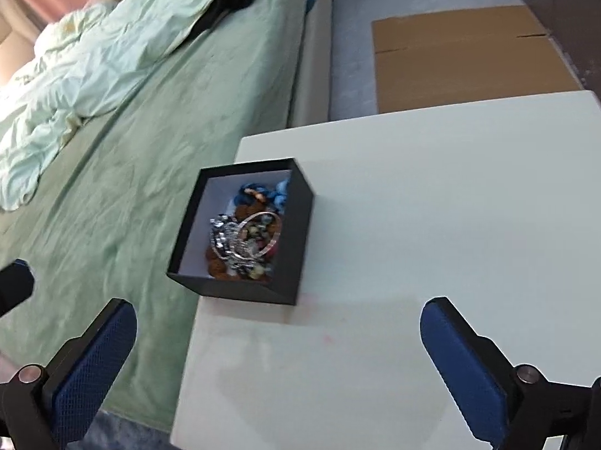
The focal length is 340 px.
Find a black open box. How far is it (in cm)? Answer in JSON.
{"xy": [236, 285], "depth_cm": 26.2}
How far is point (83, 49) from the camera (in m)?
0.993
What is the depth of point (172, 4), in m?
0.761
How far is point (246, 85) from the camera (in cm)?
51.7
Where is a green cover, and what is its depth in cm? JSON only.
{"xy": [117, 167], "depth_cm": 53.4}
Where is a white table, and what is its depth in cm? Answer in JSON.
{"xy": [464, 266], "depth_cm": 23.7}
